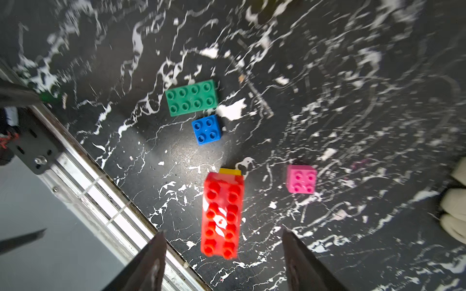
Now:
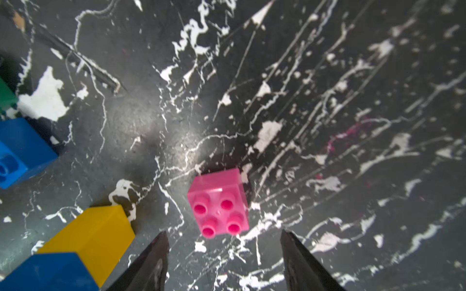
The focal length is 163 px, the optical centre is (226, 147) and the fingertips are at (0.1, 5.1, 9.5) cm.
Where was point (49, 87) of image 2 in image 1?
[238, 106]
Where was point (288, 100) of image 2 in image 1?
[341, 142]
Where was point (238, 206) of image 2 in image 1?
[313, 180]
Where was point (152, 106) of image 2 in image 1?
[282, 127]
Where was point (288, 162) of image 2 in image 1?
[333, 168]
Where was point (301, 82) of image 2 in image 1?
[348, 136]
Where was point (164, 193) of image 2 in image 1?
[267, 169]
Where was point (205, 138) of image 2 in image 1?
[300, 148]
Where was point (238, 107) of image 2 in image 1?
[320, 139]
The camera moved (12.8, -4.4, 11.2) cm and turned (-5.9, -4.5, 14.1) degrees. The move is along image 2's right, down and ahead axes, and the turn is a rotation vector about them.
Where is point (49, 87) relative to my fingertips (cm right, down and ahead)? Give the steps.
Same point in image 1: (238, 106)
Lens distortion: small
Corrected for the turn = (238, 106) rotated by (5.9, 4.5, -14.1) degrees = (239, 84)
Shift in x = 239 - 49 = 190 px
Pixels from centre = 239 - 226 = 13 px
Depth = (focal length × move right - pixels from centre × move ahead) / shift = (163 × 12.8 - 13 × 11.2) / 190 = (2086.4 - 145.6) / 190 = 1940.8 / 190 = 10.2 cm
Right of the camera ≈ -11.1 cm
Down from the camera ≈ -3.5 cm
From the fingertips = (right, down, depth) - fingertips = (-11.1, -3.5, 10.2) - (0.1, 5.1, 9.5) = (-11.2, -8.6, 0.7) cm
Would the fingertips close on that exact spot? no
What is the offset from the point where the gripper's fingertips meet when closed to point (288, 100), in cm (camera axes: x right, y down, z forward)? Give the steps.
Same point in image 1: (341, 142)
Lens distortion: small
Corrected for the turn = (341, 142) rotated by (5.9, 4.5, -14.1) degrees = (356, 92)
Shift in x = 356 - 288 = 68 px
Pixels from centre = 356 - 226 = 130 px
Depth = (focal length × move right - pixels from centre × move ahead) / shift = (163 × 12.8 - 130 × 11.2) / 68 = (2086.4 - 1456) / 68 = 630.4 / 68 = 9.3 cm
Right of the camera ≈ 3.6 cm
Down from the camera ≈ -2.5 cm
From the fingertips = (right, down, depth) - fingertips = (3.6, -2.5, 9.3) - (0.1, 5.1, 9.5) = (3.5, -7.6, -0.2) cm
Would the fingertips close on that exact spot? no
